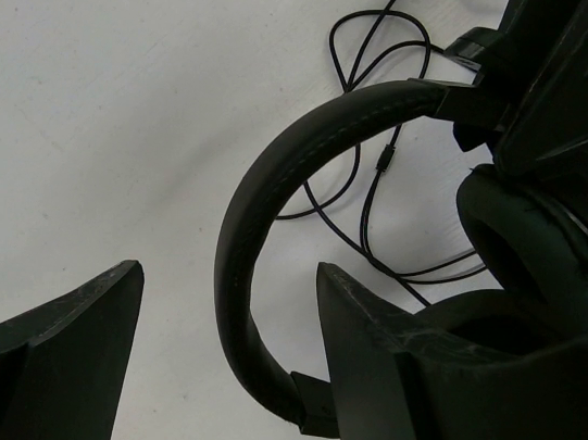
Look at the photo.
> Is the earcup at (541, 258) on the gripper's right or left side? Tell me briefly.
Easy: right.
